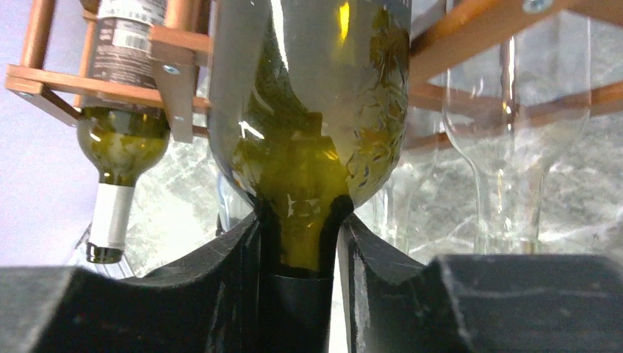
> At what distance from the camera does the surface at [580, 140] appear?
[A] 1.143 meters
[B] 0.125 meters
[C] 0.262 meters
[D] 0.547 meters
C
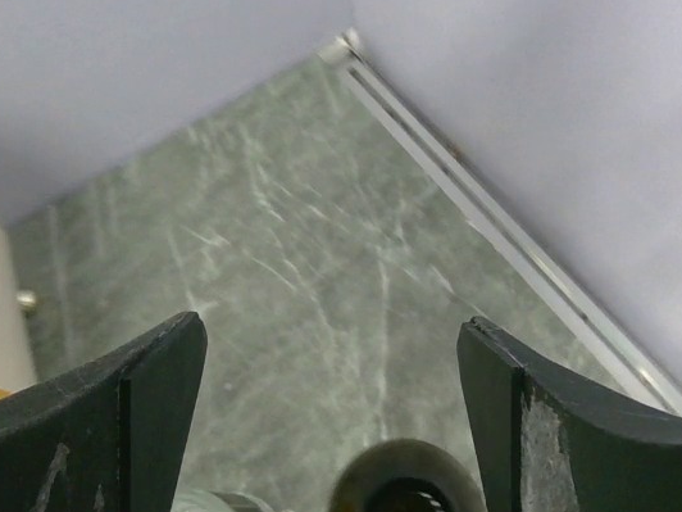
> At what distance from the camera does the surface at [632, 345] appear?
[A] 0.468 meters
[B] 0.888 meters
A
